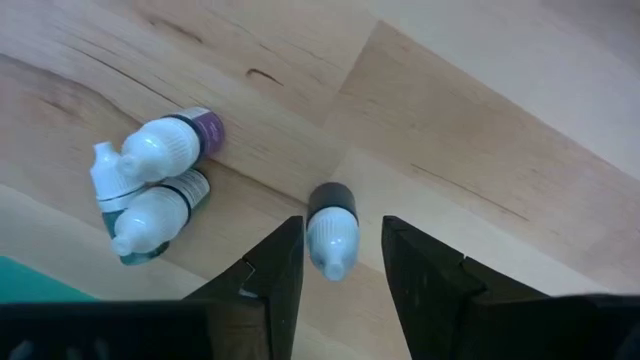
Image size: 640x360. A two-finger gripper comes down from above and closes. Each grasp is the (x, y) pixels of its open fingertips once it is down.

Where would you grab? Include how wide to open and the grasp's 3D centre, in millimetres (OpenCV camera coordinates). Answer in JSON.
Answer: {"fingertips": [[141, 117], [238, 156]], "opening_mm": 36, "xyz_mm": [-45, -15, 116]}

